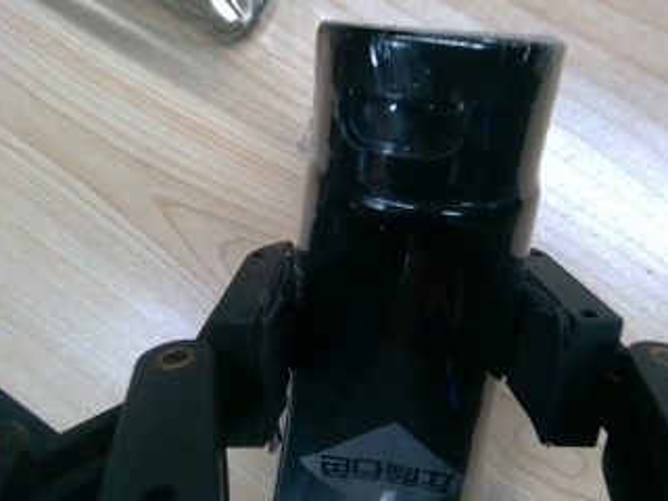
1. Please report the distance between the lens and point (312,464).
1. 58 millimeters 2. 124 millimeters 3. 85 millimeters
3.
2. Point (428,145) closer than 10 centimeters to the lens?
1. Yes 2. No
1.
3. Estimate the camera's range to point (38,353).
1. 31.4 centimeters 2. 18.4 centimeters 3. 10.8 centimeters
2.
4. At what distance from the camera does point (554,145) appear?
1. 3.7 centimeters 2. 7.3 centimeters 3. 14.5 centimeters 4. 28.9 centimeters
3.
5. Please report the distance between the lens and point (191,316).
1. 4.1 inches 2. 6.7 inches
2.
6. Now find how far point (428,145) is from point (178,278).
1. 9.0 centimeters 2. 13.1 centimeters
2.
